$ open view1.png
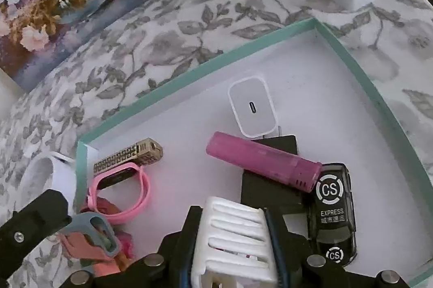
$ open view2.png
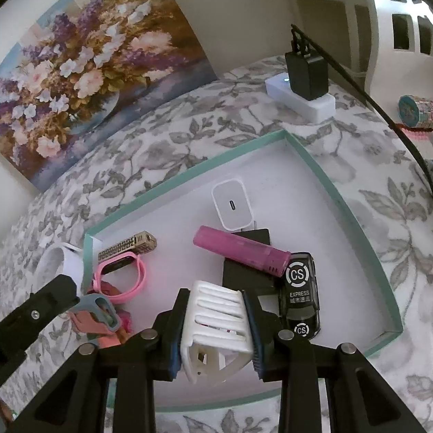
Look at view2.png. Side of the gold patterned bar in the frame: left.
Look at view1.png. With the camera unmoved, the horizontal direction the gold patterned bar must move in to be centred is right.
